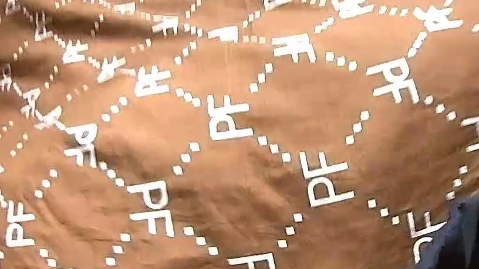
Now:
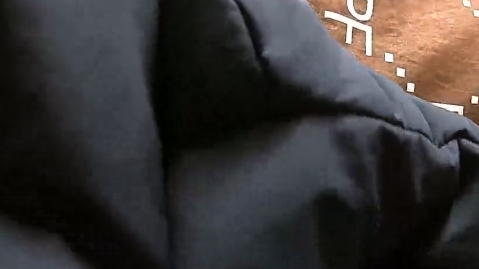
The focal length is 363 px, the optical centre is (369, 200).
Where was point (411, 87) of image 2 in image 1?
out of view
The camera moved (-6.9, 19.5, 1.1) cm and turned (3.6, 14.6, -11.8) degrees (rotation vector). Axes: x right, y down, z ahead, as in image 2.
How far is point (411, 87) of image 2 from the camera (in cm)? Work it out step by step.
Match in image 1: out of view, so can't triangulate
Depth ≈ 15.6 cm
